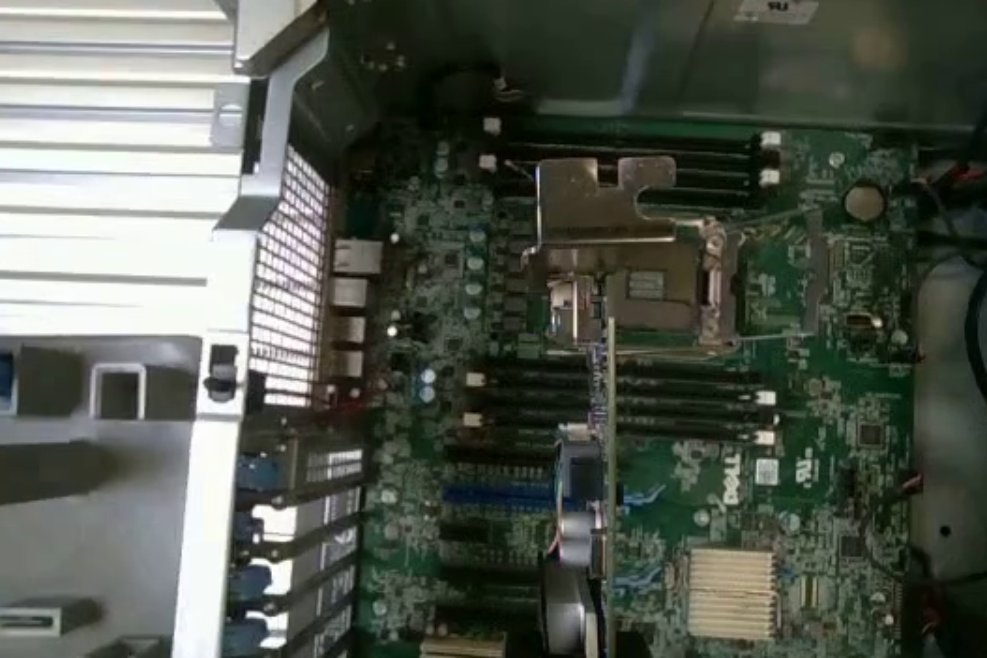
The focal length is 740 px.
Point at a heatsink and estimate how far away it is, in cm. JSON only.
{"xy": [729, 591], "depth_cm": 37.5}
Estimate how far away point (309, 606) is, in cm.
31.8
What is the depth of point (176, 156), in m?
0.44
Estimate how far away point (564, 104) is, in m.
0.40
